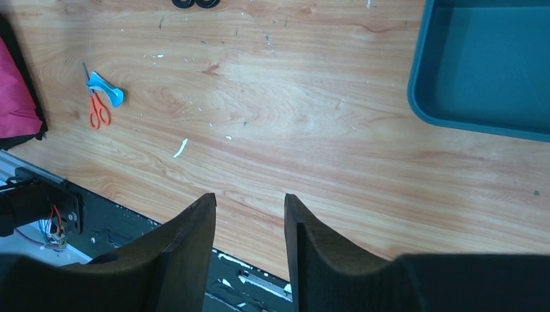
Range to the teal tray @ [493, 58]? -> The teal tray @ [493, 58] sits about 21.1 centimeters away.
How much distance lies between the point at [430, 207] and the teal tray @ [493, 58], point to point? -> That's roughly 11.3 centimeters.
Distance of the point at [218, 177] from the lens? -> Maybe 34.2 centimeters.
